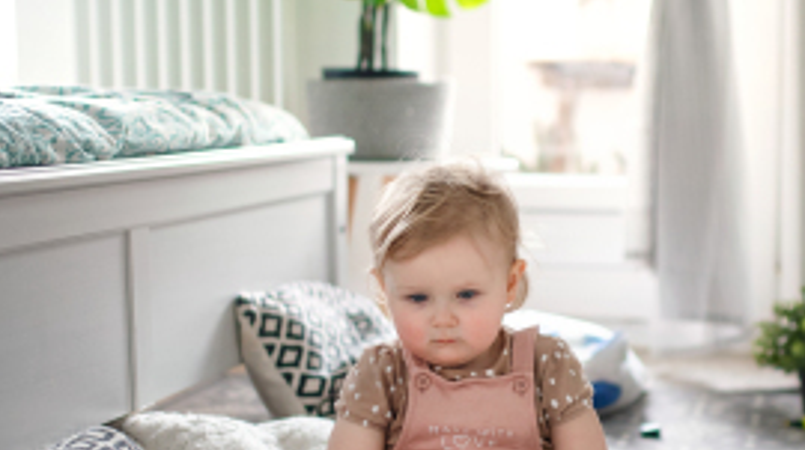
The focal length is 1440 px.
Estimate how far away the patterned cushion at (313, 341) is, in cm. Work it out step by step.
Endpoints: (239, 335), (393, 335)
Actual span: about 24.3 cm
Apparent span = 393 - 239 = 154 px
Depth = focal length * actual span / apparent span = 1440 * 24.3 / 154 = 227.2 cm
